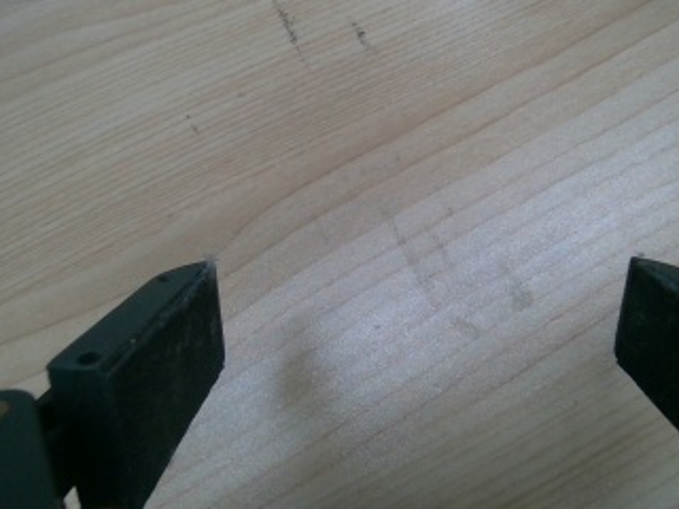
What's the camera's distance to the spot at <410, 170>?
133 mm
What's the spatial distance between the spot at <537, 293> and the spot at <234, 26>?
135 mm
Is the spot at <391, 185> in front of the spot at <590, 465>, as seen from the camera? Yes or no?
No
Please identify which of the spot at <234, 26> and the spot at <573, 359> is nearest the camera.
The spot at <573, 359>
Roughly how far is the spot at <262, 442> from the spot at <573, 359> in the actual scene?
80 mm
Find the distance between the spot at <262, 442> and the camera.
117 mm
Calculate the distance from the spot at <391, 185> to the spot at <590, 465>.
87 mm
